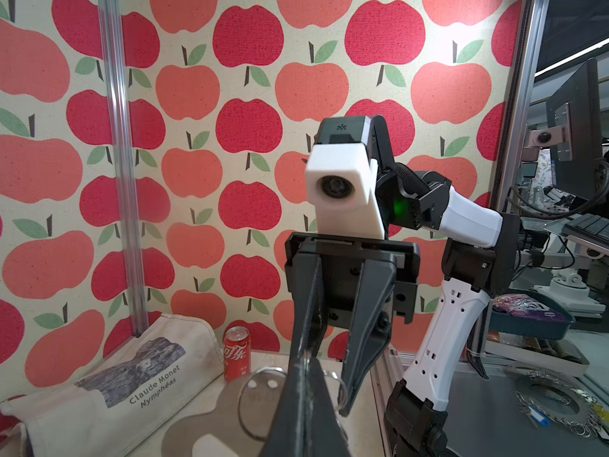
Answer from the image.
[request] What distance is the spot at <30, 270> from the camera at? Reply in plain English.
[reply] Maybe 54.8 cm.
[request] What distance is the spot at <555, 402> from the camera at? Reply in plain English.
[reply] About 61.0 cm.
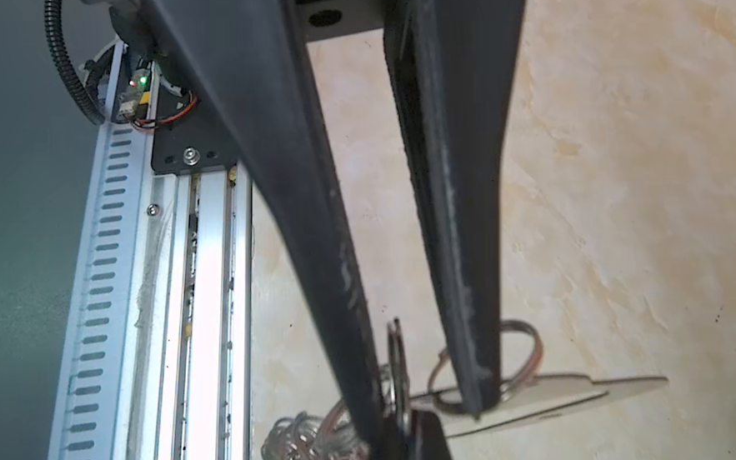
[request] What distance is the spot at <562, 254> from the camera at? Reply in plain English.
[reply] Maybe 43.8 cm.
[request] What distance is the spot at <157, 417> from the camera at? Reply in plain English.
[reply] About 42.6 cm.
